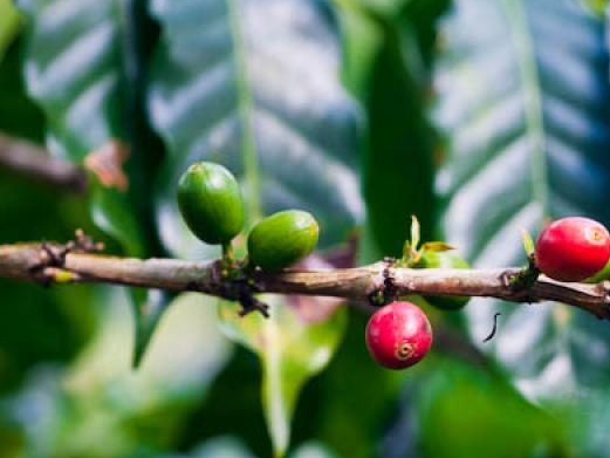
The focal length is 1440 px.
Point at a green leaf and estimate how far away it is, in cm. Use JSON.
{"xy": [525, 157], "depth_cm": 36.7}
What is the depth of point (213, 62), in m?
0.358
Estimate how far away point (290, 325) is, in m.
0.324
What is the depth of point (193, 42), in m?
0.358
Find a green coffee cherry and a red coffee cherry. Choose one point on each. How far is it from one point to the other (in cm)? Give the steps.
Green coffee cherry: at (211, 203), depth ≈ 26.2 cm
Red coffee cherry: at (573, 248), depth ≈ 23.9 cm
Difference across the image ≈ 6.4 cm
Depth difference = 26.2 − 23.9 = 2.3 cm
Distance = √(difference across the image² + depth difference²) = √(6.4² + 2.3²) = 6.8 cm
